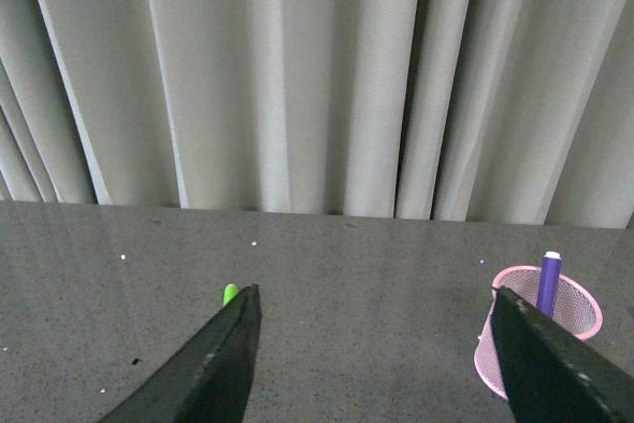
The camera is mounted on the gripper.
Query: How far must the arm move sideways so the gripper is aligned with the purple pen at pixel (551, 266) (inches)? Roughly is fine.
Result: 8 inches to the right, roughly.
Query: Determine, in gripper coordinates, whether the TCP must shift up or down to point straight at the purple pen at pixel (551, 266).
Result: Go down.
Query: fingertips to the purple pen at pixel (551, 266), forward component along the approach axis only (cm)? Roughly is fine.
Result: Close to 24 centimeters.
